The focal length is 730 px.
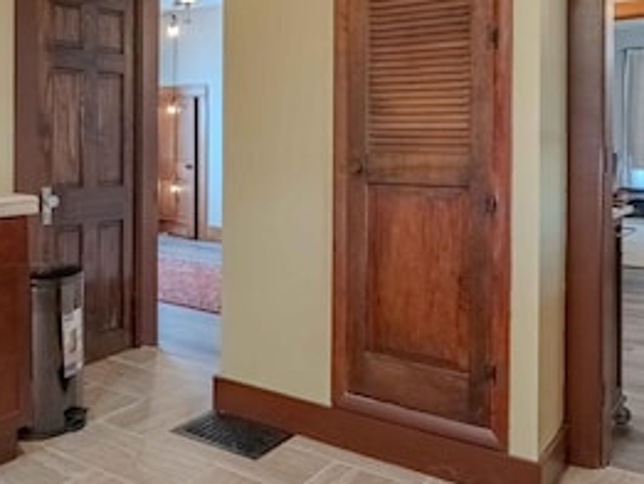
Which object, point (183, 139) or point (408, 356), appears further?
point (183, 139)

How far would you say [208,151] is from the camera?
8.91m

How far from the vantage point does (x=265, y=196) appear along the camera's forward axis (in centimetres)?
328

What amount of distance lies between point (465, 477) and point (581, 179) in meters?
1.17

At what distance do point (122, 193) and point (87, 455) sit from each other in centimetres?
170

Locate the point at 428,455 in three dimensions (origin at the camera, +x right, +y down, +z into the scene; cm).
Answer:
(35, 77, 300)

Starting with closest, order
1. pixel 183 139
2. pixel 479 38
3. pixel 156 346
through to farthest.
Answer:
pixel 479 38, pixel 156 346, pixel 183 139

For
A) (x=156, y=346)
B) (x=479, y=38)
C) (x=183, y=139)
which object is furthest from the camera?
(x=183, y=139)

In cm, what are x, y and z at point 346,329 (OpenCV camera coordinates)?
(7, 34, 313)

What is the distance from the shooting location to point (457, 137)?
284 centimetres

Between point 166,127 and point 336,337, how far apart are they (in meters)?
6.50

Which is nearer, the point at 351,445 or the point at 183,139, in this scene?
the point at 351,445

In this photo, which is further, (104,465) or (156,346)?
(156,346)

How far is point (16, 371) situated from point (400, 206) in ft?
5.25

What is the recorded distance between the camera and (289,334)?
3270 millimetres

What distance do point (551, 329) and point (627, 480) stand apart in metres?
0.61

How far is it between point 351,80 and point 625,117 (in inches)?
412

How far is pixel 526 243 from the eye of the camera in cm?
279

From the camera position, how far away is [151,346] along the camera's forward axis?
434 centimetres

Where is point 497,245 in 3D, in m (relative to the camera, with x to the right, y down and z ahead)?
(0.58, 0.00, 2.82)

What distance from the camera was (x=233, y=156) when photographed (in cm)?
334

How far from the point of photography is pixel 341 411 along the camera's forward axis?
10.4 ft

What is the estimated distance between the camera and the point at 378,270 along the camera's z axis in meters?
3.06
